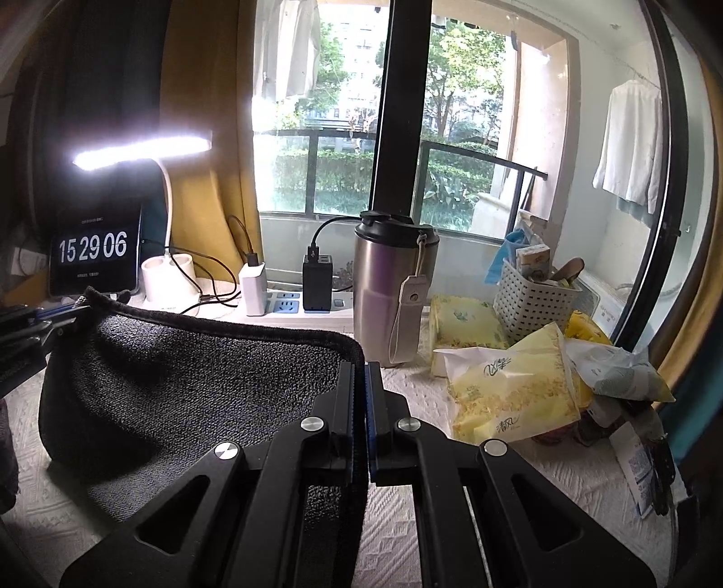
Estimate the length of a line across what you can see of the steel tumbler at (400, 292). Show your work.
Real size ~ 7.9 cm
Endpoints: (353, 284), (426, 297)
Size in the image = sqrt((426 - 353)**2 + (297 - 284)**2) = 74 px
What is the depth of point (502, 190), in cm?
193.9
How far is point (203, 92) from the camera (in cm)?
25.4
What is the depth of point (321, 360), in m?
0.143
